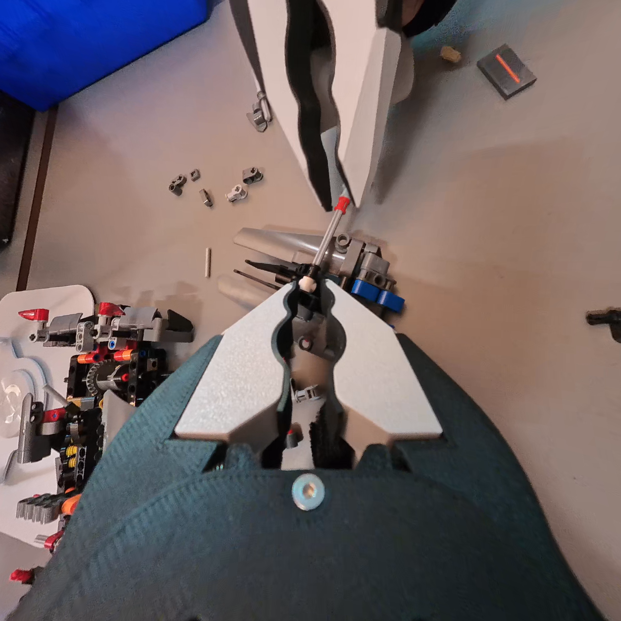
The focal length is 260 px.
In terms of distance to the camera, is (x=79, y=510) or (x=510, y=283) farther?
(x=510, y=283)

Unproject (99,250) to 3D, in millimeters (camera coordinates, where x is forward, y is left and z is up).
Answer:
(258, 209, 59)

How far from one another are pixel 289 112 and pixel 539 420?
19.5 cm

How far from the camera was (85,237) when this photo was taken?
10.54 inches

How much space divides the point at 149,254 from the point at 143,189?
70 millimetres

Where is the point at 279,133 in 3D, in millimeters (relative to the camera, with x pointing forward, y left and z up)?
(205, 24, 139)

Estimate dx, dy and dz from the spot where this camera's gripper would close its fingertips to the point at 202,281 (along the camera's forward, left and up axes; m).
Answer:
(0.058, 0.087, 0.008)

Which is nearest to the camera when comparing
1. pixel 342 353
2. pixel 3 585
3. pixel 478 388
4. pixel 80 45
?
pixel 342 353

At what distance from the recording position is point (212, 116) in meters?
0.23

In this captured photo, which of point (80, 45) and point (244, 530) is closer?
point (244, 530)

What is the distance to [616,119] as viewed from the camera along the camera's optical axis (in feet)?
0.44

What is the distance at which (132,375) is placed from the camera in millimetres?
183

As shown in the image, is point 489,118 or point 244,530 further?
point 489,118

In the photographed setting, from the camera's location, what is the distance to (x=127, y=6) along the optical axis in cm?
23.7

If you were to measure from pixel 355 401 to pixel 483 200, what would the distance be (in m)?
0.15

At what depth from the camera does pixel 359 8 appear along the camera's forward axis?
0.308 ft

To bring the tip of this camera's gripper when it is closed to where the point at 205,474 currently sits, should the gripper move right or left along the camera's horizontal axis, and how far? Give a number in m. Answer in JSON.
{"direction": "left", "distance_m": 0.021}

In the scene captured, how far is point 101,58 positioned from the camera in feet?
0.91

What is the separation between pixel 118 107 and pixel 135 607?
402mm

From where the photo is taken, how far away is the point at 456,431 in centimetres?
6.3

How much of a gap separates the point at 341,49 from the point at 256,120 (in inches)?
4.97

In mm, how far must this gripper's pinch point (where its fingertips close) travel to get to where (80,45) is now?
362

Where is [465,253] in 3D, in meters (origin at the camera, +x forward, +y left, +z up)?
(0.148, -0.088, 0.032)

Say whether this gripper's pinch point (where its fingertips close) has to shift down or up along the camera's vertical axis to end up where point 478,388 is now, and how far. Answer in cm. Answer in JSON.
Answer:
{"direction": "down", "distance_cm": 5.7}

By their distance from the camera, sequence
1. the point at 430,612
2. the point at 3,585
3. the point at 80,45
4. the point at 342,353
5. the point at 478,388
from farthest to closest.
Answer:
the point at 80,45 → the point at 3,585 → the point at 478,388 → the point at 342,353 → the point at 430,612

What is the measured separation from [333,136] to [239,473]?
8.21 inches

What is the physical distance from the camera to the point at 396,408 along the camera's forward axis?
0.225ft
